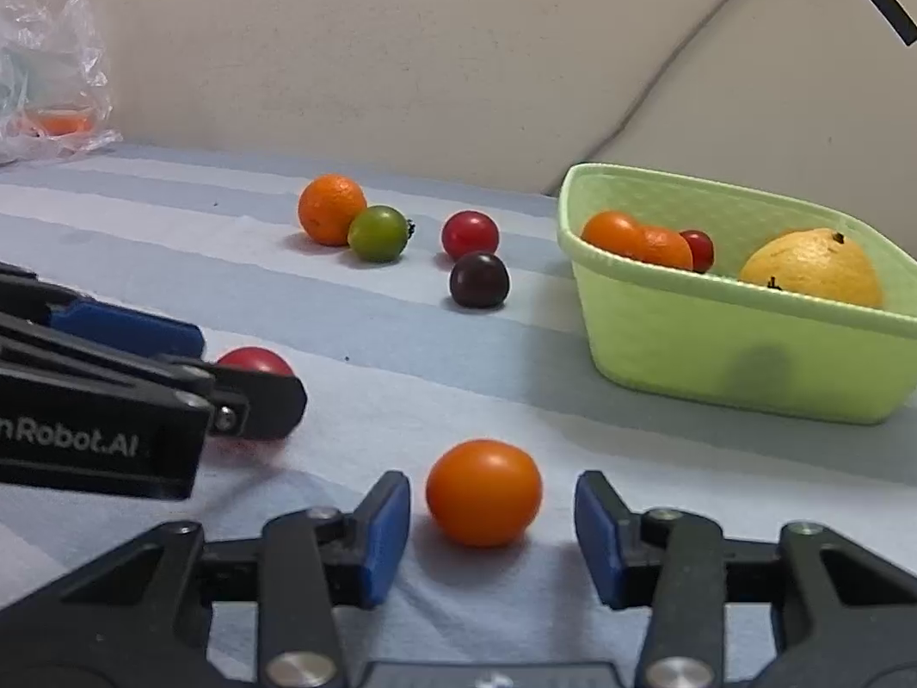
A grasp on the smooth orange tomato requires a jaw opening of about 29 millimetres.
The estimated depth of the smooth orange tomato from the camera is 149 millimetres.
